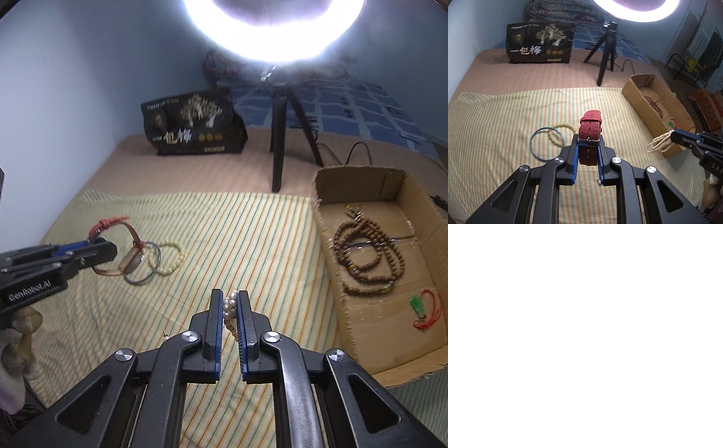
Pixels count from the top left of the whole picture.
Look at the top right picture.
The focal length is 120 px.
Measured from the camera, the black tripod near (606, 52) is 31 centimetres away.
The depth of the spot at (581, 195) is 17 centimetres.
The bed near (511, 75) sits 30 centimetres from the camera.
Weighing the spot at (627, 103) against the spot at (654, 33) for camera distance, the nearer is the spot at (627, 103).
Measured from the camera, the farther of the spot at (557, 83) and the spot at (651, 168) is the spot at (557, 83).
